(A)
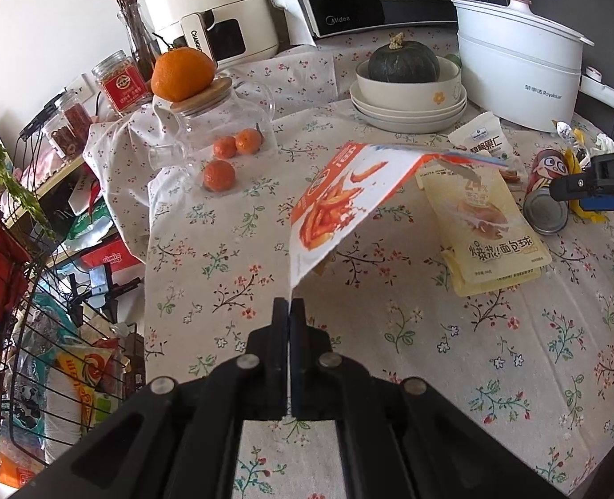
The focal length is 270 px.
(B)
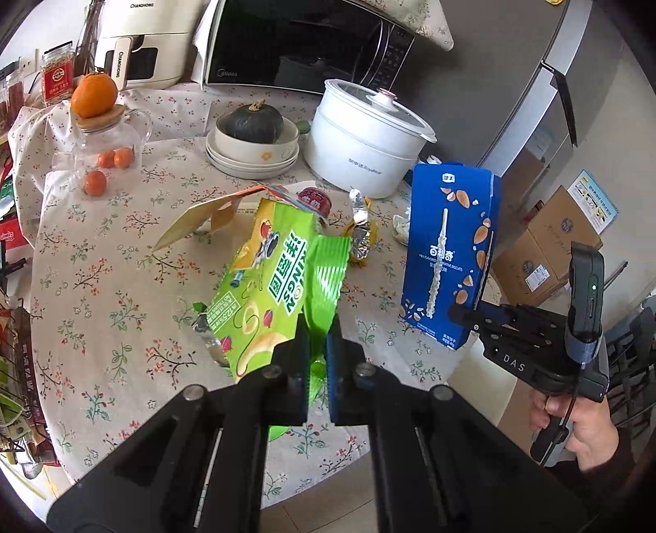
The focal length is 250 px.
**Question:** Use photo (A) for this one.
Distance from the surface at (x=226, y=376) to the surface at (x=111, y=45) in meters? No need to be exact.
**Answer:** The real-world distance between the surface at (x=111, y=45) and the surface at (x=226, y=376) is approximately 0.87 metres.

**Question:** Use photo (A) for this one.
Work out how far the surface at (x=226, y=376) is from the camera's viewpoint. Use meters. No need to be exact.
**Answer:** The camera is separated from the surface at (x=226, y=376) by 0.07 metres.

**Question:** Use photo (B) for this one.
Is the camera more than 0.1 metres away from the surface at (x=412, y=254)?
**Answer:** Yes

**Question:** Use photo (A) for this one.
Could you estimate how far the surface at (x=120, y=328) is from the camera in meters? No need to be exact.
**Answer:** The range from the camera to the surface at (x=120, y=328) is 0.33 metres.

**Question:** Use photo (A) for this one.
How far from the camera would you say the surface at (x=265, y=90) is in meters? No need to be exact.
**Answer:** Measured from the camera, the surface at (x=265, y=90) is 0.42 metres away.

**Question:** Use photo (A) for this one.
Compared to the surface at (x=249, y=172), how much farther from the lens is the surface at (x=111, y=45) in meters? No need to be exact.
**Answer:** The additional distance from the camera to the surface at (x=111, y=45), beyond the surface at (x=249, y=172), is 0.10 metres.

